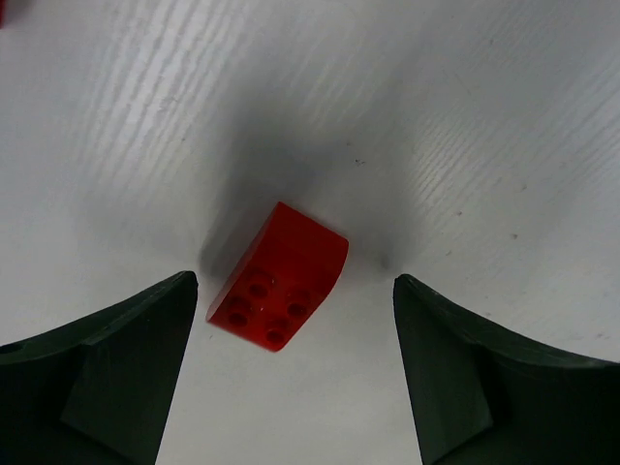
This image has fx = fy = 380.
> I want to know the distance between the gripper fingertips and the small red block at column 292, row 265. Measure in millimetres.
13
